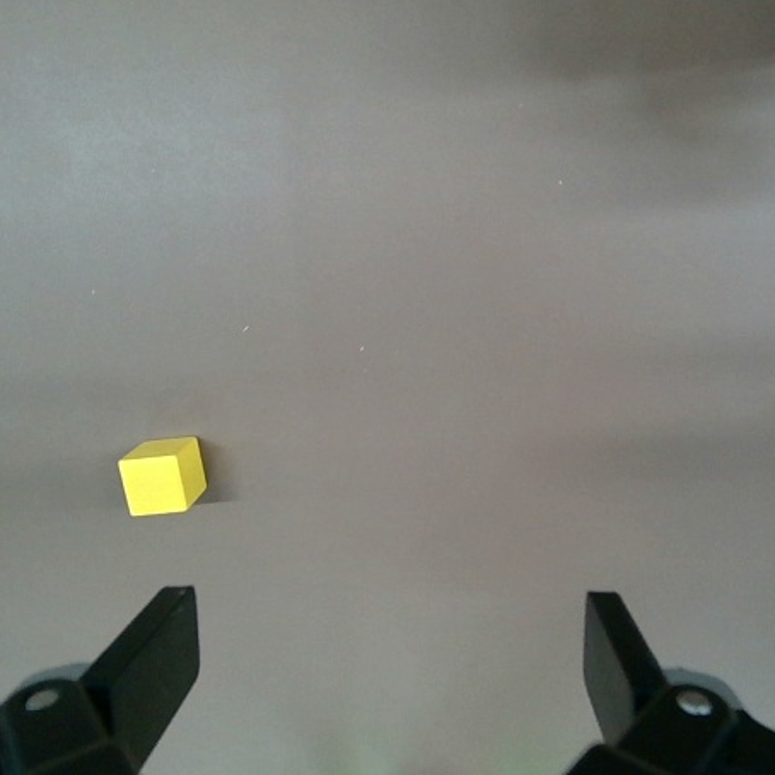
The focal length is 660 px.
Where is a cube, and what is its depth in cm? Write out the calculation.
Position in the image: (164, 475)
Edges: (122, 484), (205, 470)
Span in pixels = sqrt((205 - 122)**2 + (484 - 470)**2) = 84 px
Actual span ~ 6.6 cm
Depth = focal length * actual span / span in pixels = 660 * 6.6 / 84 = 51.9 cm
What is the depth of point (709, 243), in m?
0.53
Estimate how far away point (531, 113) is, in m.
0.51
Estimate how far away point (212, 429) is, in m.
0.58
